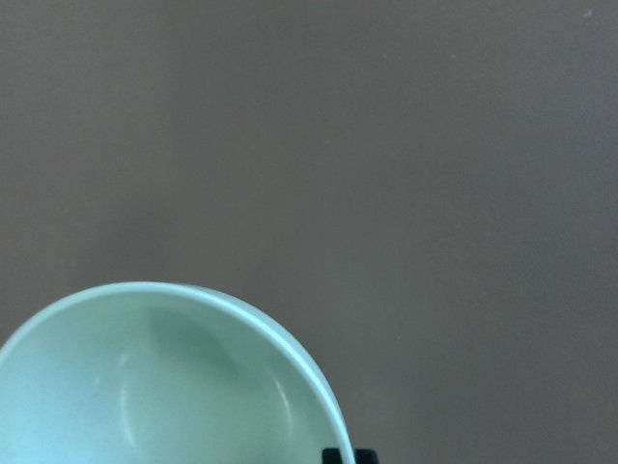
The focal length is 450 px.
Prompt: Tell me how far it is between the spot at (483, 346) and the spot at (306, 181). [inches] Number only.
Response: 4.1

Prompt: Tell me how far it is between the spot at (30, 321) and the spot at (96, 399). [inches] Number only.
Response: 1.6

Prompt: Tell me how far it is between the spot at (26, 391) and the spot at (539, 281). [inches] Number only.
Response: 8.0

